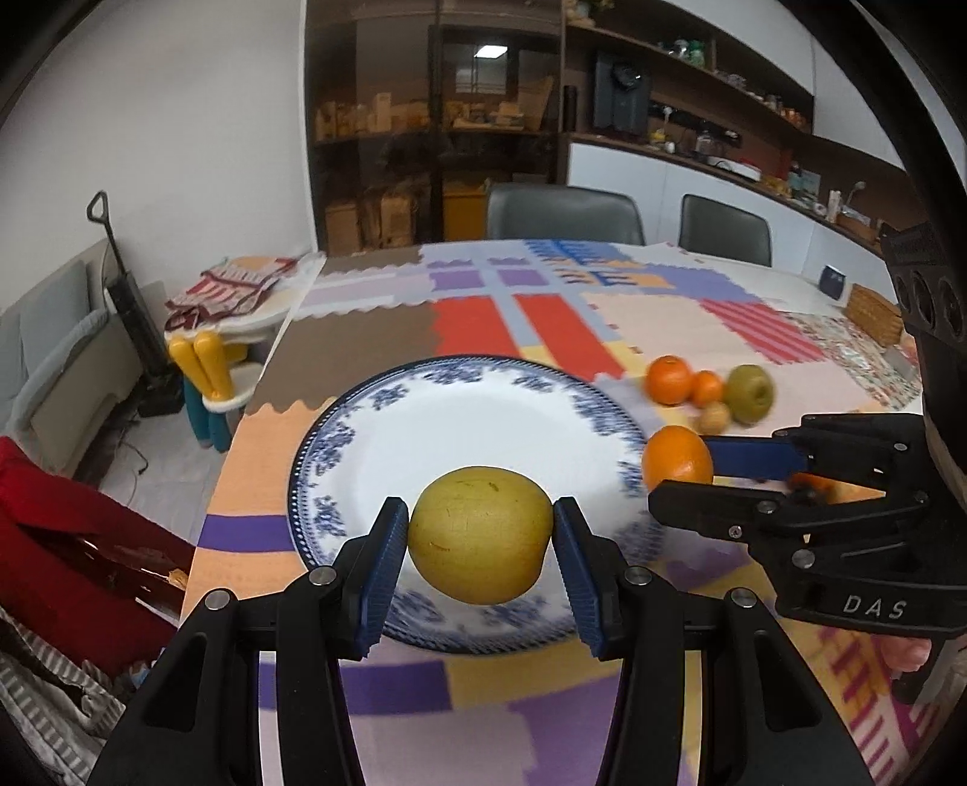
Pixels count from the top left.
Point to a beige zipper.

not in this picture

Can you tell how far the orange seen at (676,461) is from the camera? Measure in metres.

0.131

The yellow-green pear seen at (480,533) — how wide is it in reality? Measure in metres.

0.043

